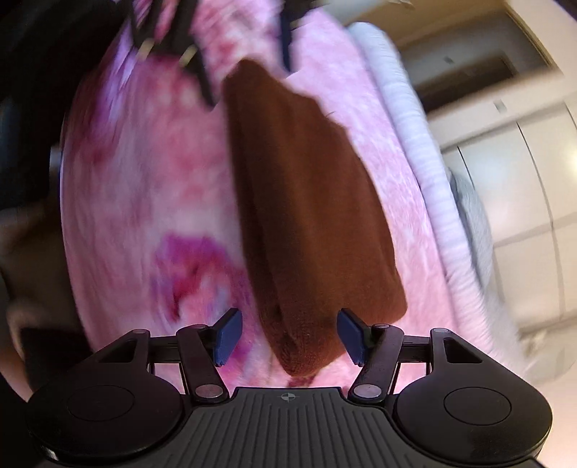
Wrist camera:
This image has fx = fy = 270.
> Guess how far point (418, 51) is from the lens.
67.8 in
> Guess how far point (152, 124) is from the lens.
6.0 in
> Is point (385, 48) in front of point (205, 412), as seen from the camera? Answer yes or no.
no
